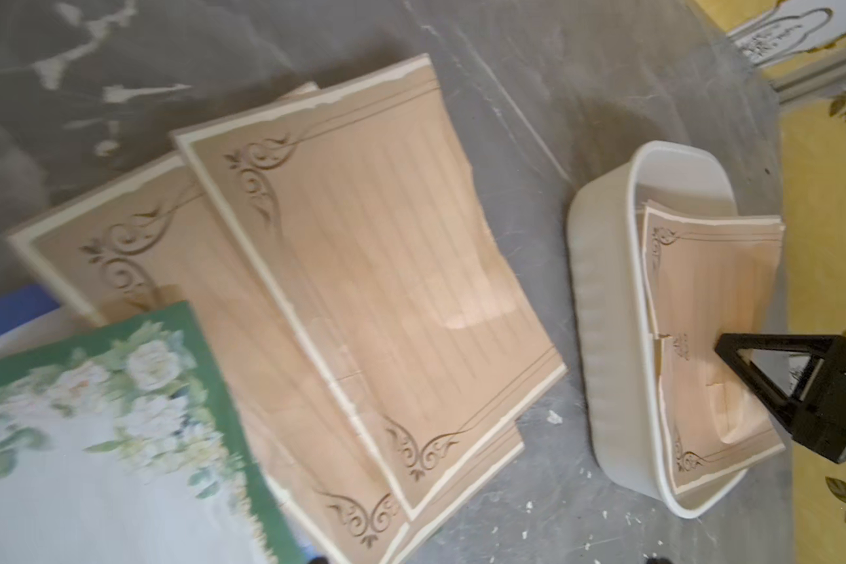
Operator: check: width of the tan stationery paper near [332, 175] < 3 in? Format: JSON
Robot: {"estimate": false}
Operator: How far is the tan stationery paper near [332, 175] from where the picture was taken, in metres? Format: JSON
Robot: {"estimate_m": 0.205}
